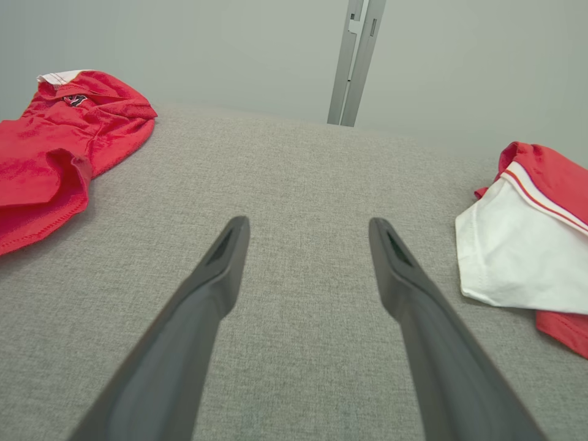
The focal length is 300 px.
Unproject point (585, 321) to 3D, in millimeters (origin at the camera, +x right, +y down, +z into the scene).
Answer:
(203, 71, 197)

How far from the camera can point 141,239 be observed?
225mm

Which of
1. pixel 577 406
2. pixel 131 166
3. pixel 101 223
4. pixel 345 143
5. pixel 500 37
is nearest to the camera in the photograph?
pixel 577 406

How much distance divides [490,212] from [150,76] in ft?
2.598

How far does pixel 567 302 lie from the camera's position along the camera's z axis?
0.198m

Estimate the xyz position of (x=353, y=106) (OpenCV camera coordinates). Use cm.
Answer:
(15.8, -30.0, 77.1)

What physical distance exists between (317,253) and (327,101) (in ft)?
2.073

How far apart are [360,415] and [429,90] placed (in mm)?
787

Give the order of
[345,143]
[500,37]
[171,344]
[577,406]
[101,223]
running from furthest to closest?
[500,37] > [345,143] > [101,223] > [577,406] > [171,344]

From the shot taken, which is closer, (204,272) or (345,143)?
(204,272)

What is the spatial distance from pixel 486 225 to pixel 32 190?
0.366 meters

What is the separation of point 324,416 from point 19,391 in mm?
159

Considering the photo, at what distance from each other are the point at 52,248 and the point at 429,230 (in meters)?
0.298

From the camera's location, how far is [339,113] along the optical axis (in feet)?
2.566

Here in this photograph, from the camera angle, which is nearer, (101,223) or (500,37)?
(101,223)

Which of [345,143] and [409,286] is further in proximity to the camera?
[345,143]

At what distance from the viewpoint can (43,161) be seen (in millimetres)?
233

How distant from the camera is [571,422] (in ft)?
0.545

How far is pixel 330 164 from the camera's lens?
33.7cm

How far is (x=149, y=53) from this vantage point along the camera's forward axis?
696 mm

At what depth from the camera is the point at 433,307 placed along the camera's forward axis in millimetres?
69

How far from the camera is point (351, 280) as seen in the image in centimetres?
21.8

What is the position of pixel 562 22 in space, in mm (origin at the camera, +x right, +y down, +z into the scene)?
(626, -461, 634)
